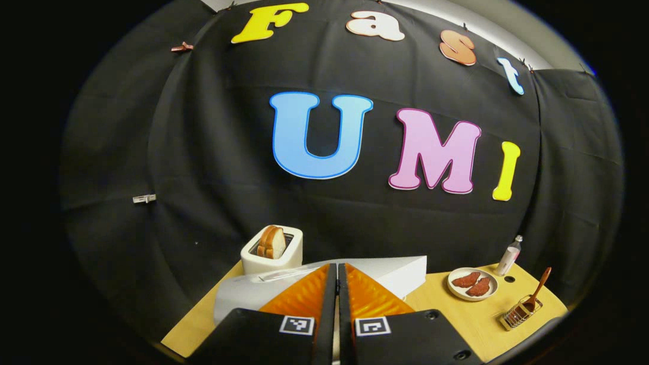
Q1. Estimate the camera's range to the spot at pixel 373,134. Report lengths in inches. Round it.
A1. About 22 in from the camera.

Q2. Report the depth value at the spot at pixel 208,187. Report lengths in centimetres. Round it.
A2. About 61 cm from the camera.

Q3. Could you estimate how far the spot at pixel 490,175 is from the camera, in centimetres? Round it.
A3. The depth is 55 cm.

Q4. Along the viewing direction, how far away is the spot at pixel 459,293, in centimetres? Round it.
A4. It's roughly 38 cm from the lens.

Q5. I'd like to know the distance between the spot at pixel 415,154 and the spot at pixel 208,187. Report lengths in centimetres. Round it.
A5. Looks like 74 cm.

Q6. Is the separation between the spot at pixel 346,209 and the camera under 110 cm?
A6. yes

